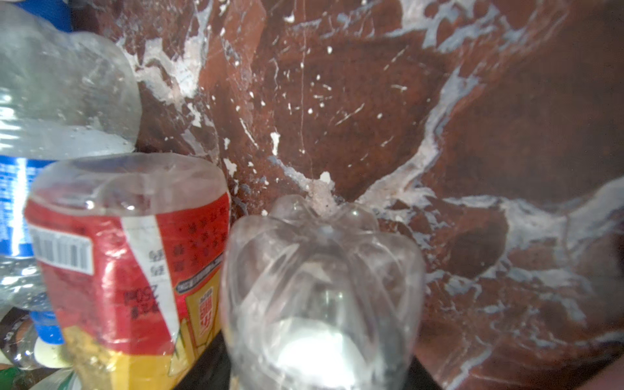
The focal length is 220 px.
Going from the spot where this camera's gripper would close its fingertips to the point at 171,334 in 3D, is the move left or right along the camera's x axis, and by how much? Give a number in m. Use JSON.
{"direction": "left", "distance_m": 0.049}

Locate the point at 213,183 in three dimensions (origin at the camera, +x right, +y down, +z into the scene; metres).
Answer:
(-0.038, -0.005, 0.092)

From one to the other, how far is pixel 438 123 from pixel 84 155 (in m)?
0.144

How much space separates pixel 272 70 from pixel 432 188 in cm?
8.5

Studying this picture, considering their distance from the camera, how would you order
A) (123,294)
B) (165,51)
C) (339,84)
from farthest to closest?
1. (165,51)
2. (339,84)
3. (123,294)

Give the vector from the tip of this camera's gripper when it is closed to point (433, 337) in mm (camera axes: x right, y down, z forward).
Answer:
(61, 10, 6)

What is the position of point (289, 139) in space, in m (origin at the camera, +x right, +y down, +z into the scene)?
(-0.007, -0.025, 0.104)

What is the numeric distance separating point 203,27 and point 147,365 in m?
0.139

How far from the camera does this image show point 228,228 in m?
0.103

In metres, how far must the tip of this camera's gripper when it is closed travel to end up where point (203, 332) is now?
0.044

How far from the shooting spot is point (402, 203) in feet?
0.311

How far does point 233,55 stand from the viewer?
4.13 inches

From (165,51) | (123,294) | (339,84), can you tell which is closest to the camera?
(123,294)

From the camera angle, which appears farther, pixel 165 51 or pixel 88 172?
pixel 165 51

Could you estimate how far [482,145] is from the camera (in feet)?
0.273

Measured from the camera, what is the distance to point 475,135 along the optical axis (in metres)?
0.083

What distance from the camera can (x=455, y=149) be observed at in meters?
0.086

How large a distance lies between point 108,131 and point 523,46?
0.164 meters

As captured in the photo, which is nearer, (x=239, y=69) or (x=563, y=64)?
(x=563, y=64)

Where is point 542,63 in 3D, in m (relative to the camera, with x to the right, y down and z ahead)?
(0.081, -0.043, 0.075)

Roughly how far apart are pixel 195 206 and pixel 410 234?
0.088 meters

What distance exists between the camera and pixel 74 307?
0.240 feet

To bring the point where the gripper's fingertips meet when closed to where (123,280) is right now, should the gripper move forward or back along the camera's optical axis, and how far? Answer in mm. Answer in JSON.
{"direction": "back", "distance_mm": 25}

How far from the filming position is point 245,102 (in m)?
0.107

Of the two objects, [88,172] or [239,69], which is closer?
[88,172]

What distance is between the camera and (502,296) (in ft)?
0.295
